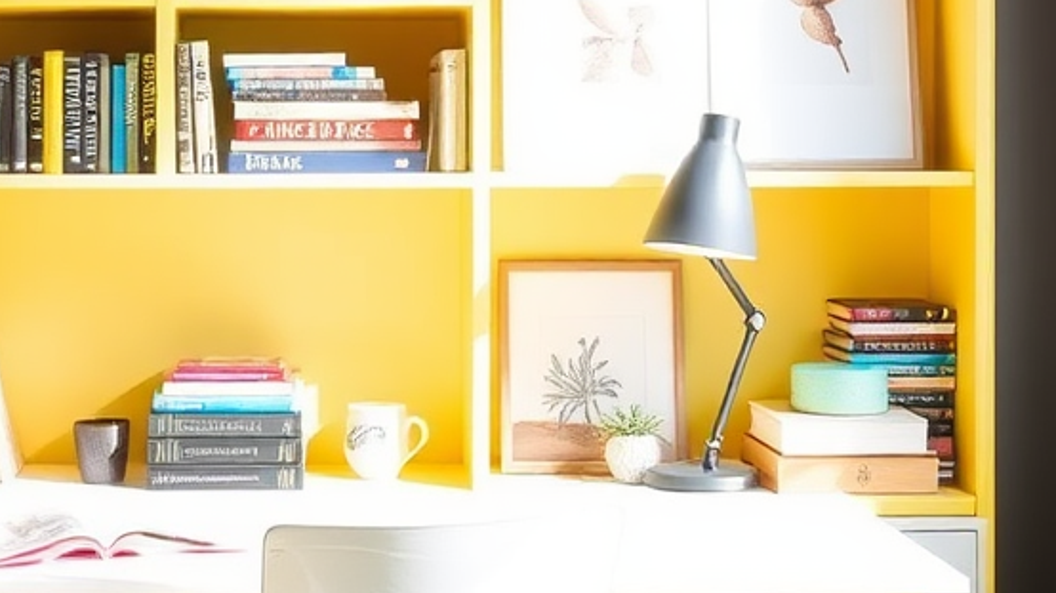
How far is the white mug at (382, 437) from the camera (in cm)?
309.4
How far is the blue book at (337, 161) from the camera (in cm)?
308.0
